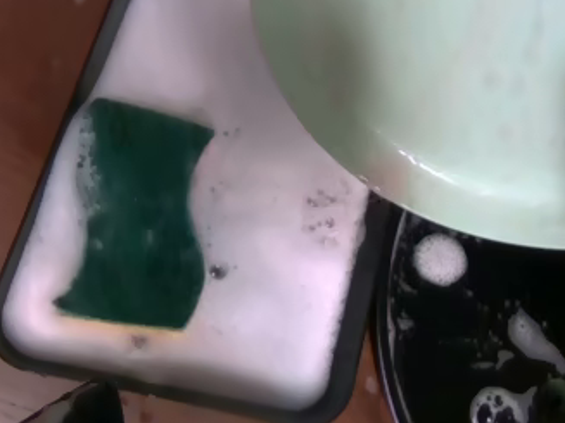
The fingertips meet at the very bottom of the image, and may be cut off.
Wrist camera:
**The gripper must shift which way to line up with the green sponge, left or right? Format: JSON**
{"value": "left"}

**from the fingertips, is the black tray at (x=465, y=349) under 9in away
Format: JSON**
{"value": false}

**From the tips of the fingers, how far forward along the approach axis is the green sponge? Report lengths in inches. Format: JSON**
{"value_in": 7.6}

